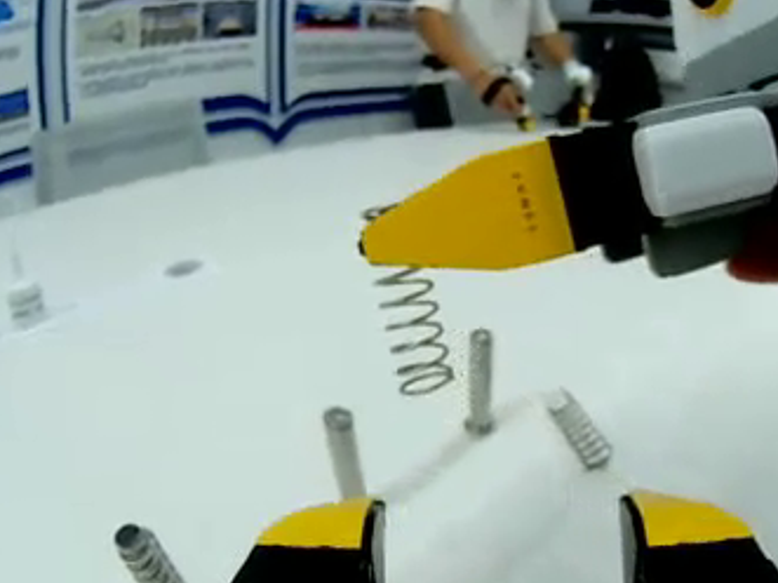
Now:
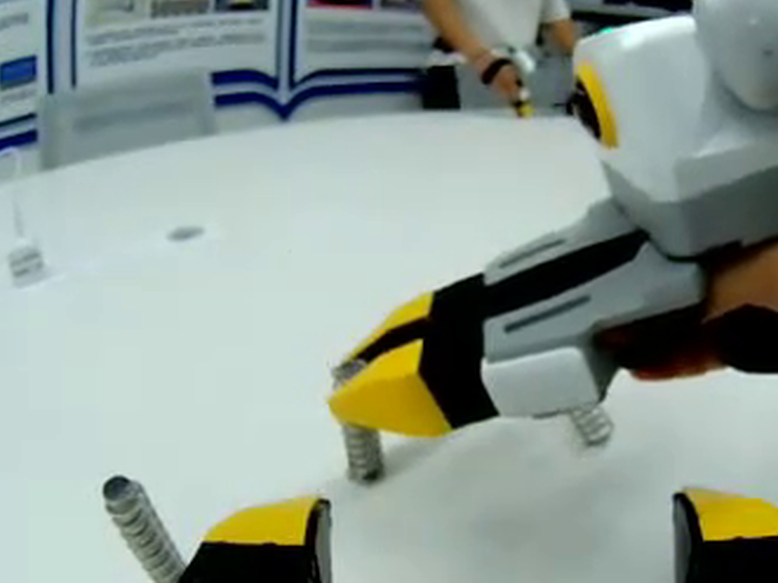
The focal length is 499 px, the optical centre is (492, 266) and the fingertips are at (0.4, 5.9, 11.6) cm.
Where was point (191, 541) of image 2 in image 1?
[230, 558]
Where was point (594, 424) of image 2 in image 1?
[592, 448]
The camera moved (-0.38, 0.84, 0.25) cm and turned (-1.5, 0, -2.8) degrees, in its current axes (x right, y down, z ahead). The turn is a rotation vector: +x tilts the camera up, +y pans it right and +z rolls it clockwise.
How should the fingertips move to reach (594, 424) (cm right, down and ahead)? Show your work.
Same point in image 1: (592, 448)
Lens distortion: too large to triangulate
Depth ≈ 23.4 cm
Right of the camera ≈ 5.0 cm
Down from the camera ≈ 7.8 cm
From the fingertips = (right, down, depth) − fingertips = (5.0, 7.8, 23.4) − (0.4, 5.9, 11.6) = (4.6, 1.9, 11.8) cm
Between the fingers? no
